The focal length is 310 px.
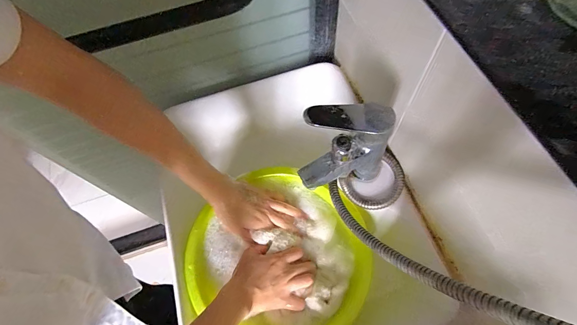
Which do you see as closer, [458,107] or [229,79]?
[458,107]

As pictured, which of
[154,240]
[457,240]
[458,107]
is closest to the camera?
[458,107]

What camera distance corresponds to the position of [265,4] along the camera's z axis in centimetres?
49.0

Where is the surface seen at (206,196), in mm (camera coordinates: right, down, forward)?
(-117, 49, 440)

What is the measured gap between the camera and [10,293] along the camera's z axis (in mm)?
233

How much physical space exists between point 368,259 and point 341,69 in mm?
343

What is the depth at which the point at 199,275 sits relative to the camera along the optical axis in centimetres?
46.5

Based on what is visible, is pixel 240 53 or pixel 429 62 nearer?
pixel 429 62

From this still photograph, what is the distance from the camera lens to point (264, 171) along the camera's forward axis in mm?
517

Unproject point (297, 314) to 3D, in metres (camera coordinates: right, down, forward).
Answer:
(0.013, 0.216, 0.434)

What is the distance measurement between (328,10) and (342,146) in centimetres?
28.9

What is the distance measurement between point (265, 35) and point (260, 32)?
12mm

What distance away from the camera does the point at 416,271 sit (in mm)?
271

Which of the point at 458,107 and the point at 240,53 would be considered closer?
the point at 458,107

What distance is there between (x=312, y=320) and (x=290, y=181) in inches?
8.31

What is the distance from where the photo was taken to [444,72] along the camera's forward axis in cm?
32.2

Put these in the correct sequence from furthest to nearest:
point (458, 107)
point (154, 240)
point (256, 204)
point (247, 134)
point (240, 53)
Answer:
point (154, 240) > point (247, 134) > point (240, 53) > point (256, 204) > point (458, 107)

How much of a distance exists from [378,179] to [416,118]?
12.2cm

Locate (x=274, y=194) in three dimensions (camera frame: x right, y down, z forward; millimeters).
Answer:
(-23, 53, 509)

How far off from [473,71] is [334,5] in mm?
310

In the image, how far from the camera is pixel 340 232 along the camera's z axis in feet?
1.643

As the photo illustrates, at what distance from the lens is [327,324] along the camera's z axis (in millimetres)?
417

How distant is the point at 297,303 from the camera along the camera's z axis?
1.433 feet
